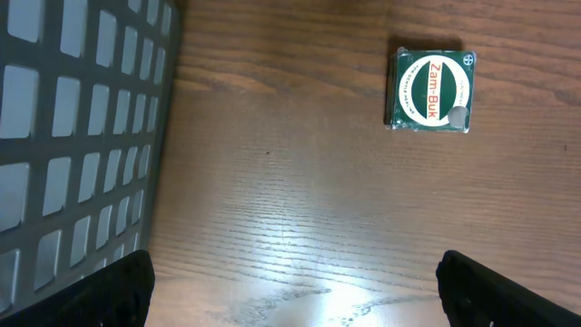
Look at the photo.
Distance, the little green tin located at <431, 90> to point <73, 185>? Use centimeters. Answer in a sentence. A string stretched from the little green tin located at <431, 90> to point <73, 185> would measure 24.8 cm.
closer to camera: point <293, 47> or point <41, 302>? Answer in a sentence. Checking point <293, 47> against point <41, 302>, the one with less depth is point <41, 302>.
Point <160, 58> farther than point <73, 185> by? Use centimeters. Answer in a sentence. The camera's distance to point <160, 58> is greater than its distance to point <73, 185> by 8.5 cm.
how far point <339, 52> from point <476, 93>
Use centimeters. Tell me briefly. The 3D distance between point <339, 52> and point <476, 93> comes to 12.3 cm.
